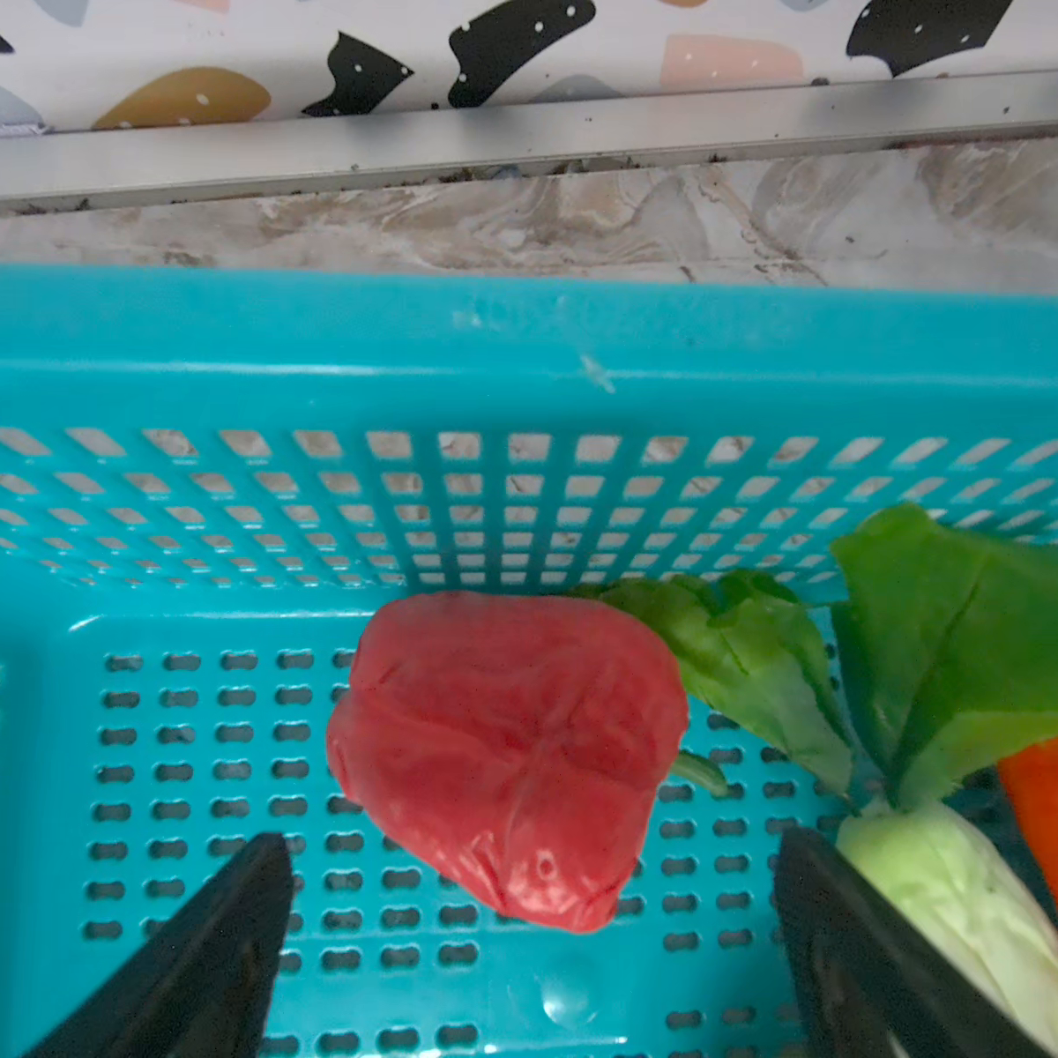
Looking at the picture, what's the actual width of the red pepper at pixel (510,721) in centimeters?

6.5

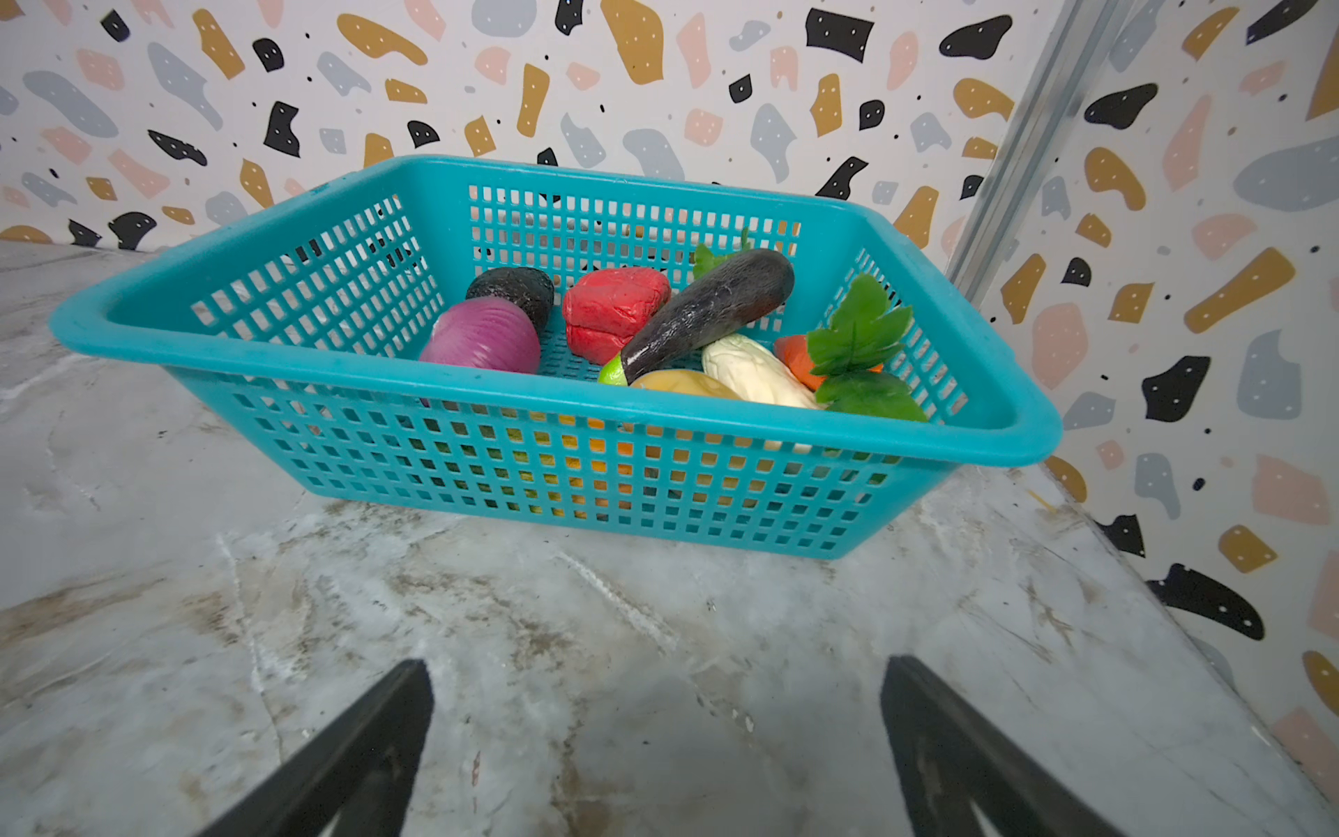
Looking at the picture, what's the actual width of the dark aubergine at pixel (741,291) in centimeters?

3.3

